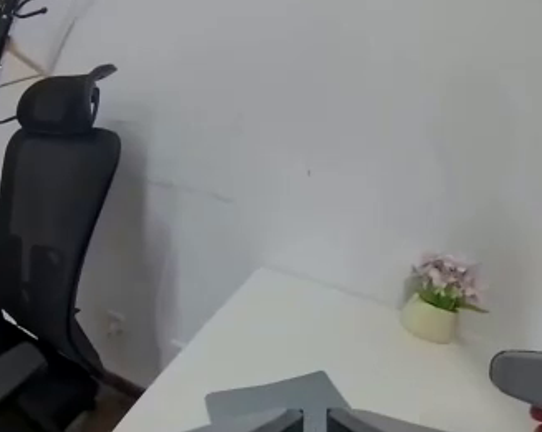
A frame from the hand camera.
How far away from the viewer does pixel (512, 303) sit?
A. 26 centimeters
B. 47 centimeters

B

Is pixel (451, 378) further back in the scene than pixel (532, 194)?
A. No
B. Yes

A

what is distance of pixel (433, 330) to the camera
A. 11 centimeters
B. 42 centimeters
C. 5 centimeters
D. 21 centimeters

B

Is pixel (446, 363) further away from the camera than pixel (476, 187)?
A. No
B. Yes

A

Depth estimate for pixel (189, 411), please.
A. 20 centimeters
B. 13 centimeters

A

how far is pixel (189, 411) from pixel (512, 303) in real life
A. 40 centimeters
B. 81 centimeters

B

